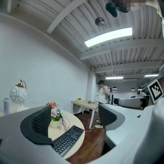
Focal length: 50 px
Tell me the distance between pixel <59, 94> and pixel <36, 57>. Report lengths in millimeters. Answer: They're about 1291 mm apart.
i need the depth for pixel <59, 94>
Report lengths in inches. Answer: About 62.1 in.
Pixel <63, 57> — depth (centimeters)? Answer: That's 165.8 cm.
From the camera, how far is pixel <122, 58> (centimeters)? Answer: I'd estimate 214.0 cm.
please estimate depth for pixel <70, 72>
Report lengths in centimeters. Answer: Roughly 193.4 cm.
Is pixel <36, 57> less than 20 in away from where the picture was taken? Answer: Nope.
